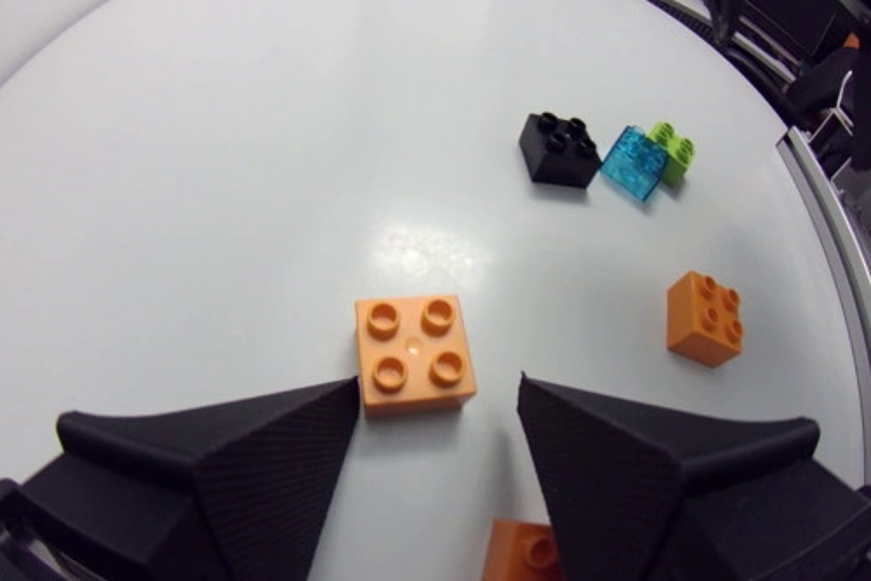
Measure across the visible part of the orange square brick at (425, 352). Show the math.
Real size ~ 3.1 cm
Opposite edges: (359, 360), (468, 348)
Apparent size = sqrt((468 - 359)**2 + (360 - 348)**2) = 110 px
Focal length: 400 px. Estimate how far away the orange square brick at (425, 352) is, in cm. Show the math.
Depth = focal length * real size / apparent size = 400 * 3.1 / 110 = 11.3 cm
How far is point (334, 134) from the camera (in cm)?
17.6
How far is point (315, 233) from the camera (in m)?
0.146
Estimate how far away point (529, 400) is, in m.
0.115
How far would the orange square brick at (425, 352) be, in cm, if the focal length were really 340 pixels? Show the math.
Depth = focal length * real size / apparent size = 340 * 3.1 / 110 = 9.6 cm
